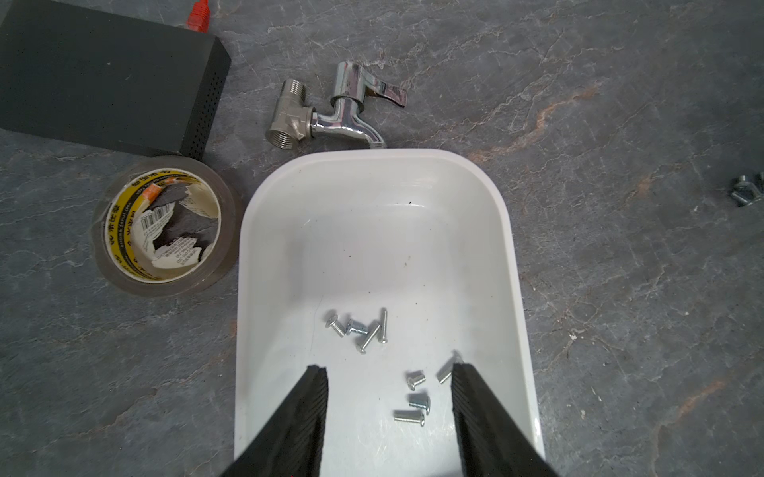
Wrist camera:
vertical aim offset for the chrome tap, gripper frame (centimetres) = up: 7
vertical aim offset for the flat black box @ (104,74), gripper frame (centimetres) = up: 10
fingertip distance (the white storage box @ (512,264)) (centimetres) = 11
the flat black box @ (104,74) distance along gripper axis (centimetres) = 17
tool tip to the chrome tap along axis (centimetres) = 17
tool tip to the tape roll along axis (centimetres) = 13
sideways alignment to the chrome tap (centimetres) = left: 3
